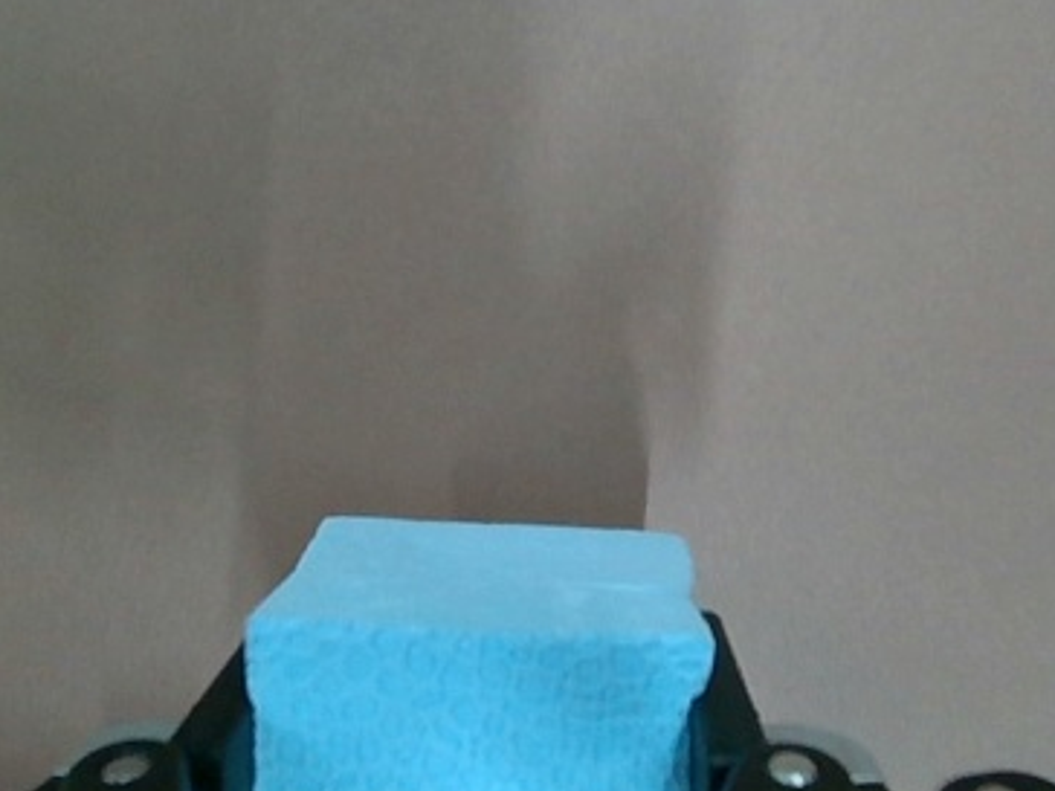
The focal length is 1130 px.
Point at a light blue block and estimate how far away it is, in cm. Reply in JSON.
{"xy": [470, 691], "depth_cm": 13.2}
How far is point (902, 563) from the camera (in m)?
0.209
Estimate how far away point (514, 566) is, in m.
0.151
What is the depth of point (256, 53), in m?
0.194
